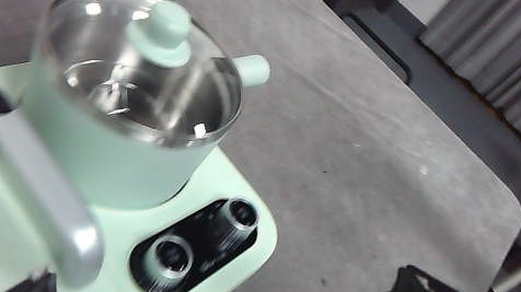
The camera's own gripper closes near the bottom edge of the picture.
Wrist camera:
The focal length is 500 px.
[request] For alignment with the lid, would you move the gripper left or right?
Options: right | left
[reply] left
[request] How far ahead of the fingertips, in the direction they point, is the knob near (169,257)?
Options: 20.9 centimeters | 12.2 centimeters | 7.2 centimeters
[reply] 20.9 centimeters
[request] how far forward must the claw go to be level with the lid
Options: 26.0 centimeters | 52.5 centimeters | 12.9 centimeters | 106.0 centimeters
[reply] 26.0 centimeters
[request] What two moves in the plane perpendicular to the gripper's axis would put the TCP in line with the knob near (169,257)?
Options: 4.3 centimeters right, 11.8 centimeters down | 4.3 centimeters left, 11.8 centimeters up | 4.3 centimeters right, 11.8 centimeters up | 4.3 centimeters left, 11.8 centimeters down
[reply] 4.3 centimeters left, 11.8 centimeters down
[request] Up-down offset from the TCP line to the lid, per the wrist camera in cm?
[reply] 1.4 centimeters up
